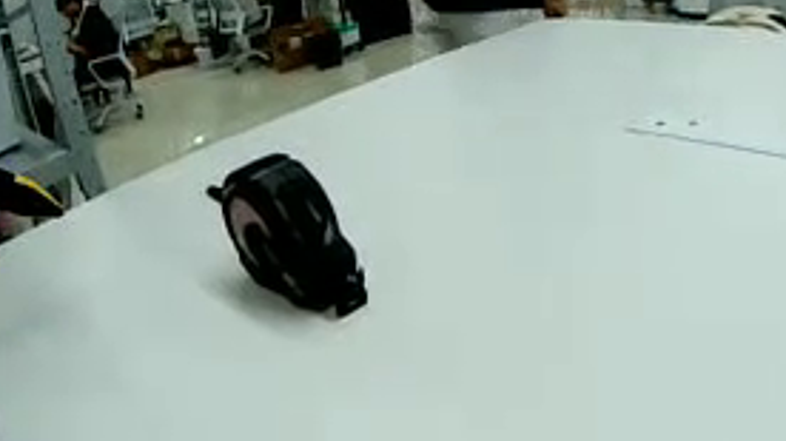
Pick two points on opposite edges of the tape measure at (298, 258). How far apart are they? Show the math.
Real size ≈ 10.0 cm
Opposite edges: (253, 163), (324, 312)
Size in pixels = sqrt((324 - 253)^2 + (312 - 163)^2) = 165 px
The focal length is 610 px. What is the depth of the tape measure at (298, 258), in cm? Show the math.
Distance from the camera = focal length * real size / size in pixels = 610 * 10.0 / 165 = 37.0 cm
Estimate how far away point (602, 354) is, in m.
0.284
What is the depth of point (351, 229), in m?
0.463
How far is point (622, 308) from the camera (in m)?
0.313
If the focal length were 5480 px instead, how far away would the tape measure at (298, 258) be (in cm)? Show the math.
Distance from the camera = focal length * real size / size in pixels = 5480 * 10.0 / 165 = 332.1 cm
